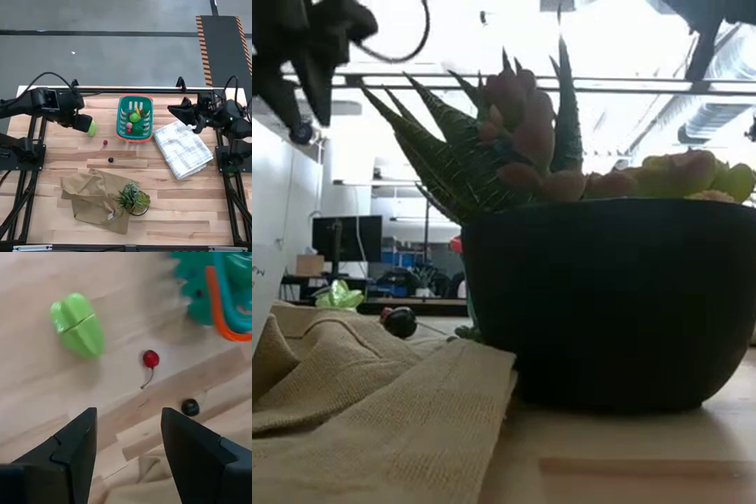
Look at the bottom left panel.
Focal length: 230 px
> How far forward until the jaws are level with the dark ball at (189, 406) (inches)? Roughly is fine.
Approximately 8 inches.
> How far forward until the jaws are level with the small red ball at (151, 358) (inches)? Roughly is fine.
Approximately 8 inches.
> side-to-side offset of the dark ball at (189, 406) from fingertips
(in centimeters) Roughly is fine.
Maybe 10 centimeters to the right.
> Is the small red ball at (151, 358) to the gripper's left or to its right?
Right for the small red ball at (151, 358).
